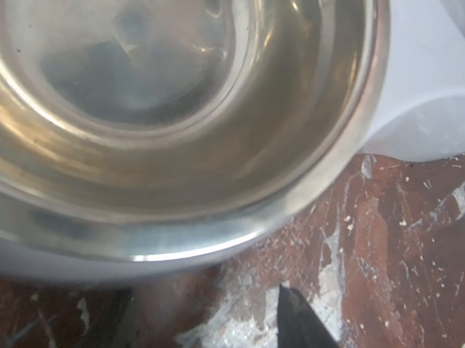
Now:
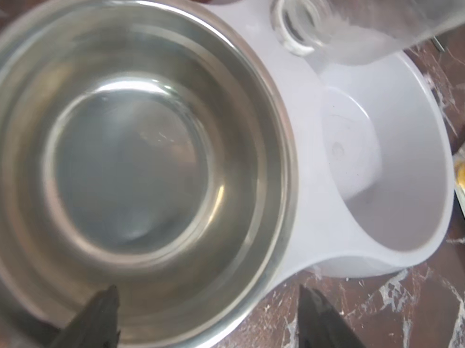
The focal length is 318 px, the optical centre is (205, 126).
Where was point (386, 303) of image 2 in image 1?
[464, 212]
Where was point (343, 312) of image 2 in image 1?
[405, 222]
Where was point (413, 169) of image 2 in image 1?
out of view
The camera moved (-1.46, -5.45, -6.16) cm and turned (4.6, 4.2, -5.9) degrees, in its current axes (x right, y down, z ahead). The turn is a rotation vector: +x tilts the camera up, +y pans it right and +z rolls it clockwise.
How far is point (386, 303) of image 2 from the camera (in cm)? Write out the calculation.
Match in image 1: (464, 212)
Lens distortion: small, but non-square pixels can throw off triangulation
Depth ≈ 24.0 cm
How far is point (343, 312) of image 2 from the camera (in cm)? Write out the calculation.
Match in image 1: (405, 222)
Lens distortion: small, but non-square pixels can throw off triangulation
Depth ≈ 21.7 cm
